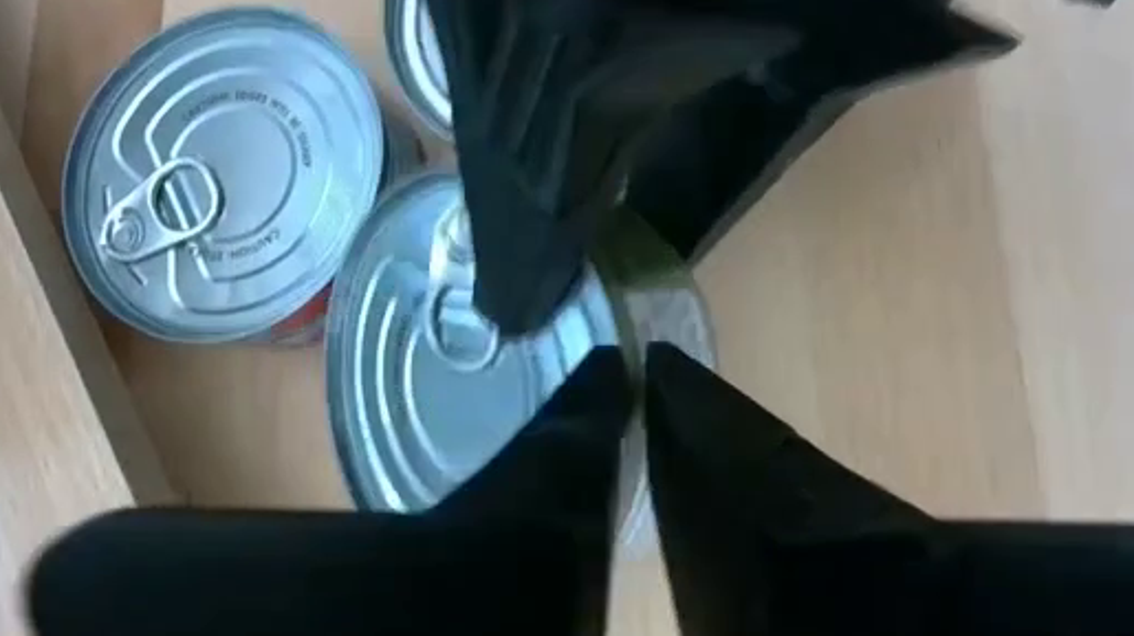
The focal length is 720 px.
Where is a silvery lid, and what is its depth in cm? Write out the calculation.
Pixel: (223, 172)
Edges: (137, 325), (304, 20)
Span in the image = √((304 − 137)² + (325 − 20)²) = 348 px
Physical span ≈ 8.2 cm
Depth = focal length × physical span ÷ span in the image = 720 × 8.2 ÷ 348 = 17.0 cm
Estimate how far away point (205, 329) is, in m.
0.16
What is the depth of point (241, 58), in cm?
17.5
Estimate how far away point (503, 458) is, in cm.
7.1
